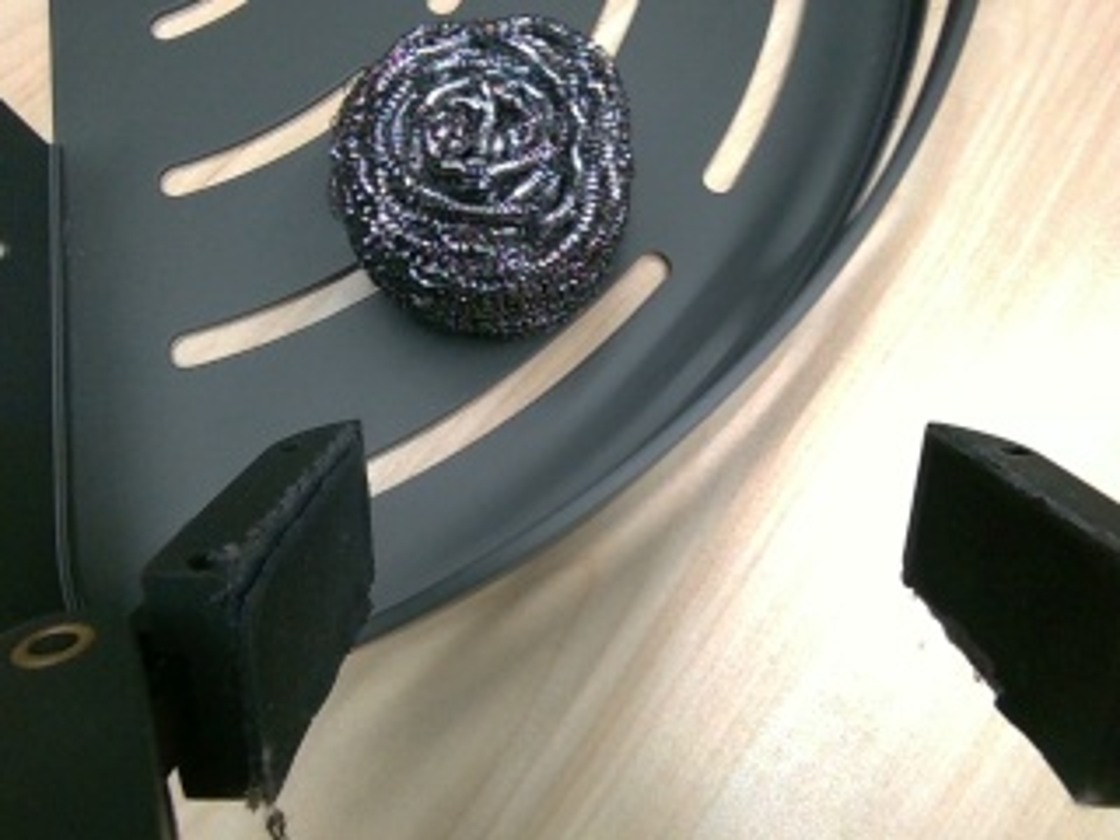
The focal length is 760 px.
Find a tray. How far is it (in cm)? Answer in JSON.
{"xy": [113, 264], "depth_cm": 16.7}
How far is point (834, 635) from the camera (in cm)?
15.8
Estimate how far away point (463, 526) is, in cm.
15.8
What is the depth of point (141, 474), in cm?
15.7
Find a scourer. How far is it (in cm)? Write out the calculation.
Position in the image: (484, 169)
Opposite edges: (330, 176), (631, 176)
Span in pixels = 631 - 330 = 301 px
Actual span: about 5.5 cm
Depth = focal length * actual span / span in pixels = 760 * 5.5 / 301 = 13.9 cm
